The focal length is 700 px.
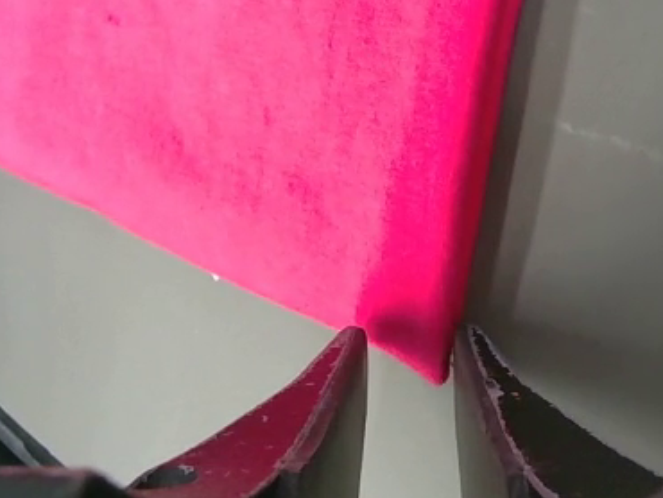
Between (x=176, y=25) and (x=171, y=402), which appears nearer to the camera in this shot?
(x=176, y=25)

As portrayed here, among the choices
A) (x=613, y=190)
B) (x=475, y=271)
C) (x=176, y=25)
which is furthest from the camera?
(x=176, y=25)

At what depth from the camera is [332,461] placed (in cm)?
9.4

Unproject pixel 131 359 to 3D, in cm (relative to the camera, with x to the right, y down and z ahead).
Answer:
(-6.7, 3.7, 24.9)

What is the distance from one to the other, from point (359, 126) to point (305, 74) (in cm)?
1.8

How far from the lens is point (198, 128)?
17.8 cm

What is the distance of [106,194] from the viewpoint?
210 millimetres

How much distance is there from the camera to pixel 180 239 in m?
0.192

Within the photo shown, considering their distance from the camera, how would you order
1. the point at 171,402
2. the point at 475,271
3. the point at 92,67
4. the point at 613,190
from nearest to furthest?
1. the point at 613,190
2. the point at 475,271
3. the point at 92,67
4. the point at 171,402

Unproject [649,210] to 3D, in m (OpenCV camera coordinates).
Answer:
(0.057, -0.007, 0.119)

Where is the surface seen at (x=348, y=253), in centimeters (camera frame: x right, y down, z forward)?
(0.4, 0.1, 15.4)

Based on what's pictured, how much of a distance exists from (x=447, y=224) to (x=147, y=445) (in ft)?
0.532

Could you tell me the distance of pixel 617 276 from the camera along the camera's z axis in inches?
4.95

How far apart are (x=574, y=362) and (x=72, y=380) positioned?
209mm

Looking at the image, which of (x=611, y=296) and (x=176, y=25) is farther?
(x=176, y=25)

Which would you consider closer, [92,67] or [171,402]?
[92,67]

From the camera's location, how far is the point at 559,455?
0.264ft

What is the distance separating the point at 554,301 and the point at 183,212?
0.099m

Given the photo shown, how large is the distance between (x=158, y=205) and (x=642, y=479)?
150mm

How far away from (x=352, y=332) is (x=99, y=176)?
0.342 ft

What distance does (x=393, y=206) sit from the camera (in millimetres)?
145

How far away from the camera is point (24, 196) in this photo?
280mm

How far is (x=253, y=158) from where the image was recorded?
0.167 meters
